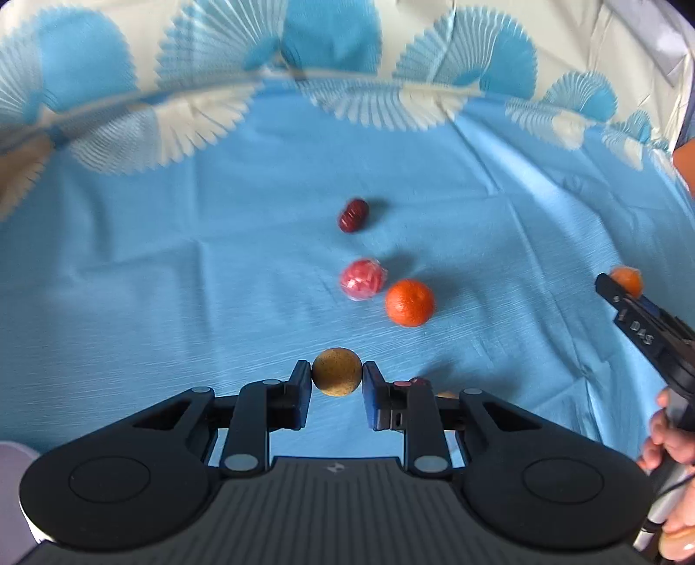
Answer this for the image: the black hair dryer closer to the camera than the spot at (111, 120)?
No black hair dryer visible

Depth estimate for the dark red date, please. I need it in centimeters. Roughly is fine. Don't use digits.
Twenty-seven centimetres

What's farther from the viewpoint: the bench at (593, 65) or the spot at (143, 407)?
Bench not found

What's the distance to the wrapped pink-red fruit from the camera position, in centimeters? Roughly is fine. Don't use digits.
Twenty-four centimetres

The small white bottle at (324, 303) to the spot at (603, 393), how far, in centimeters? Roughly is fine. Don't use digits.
Small white bottle not found

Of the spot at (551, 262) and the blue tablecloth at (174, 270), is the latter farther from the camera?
No

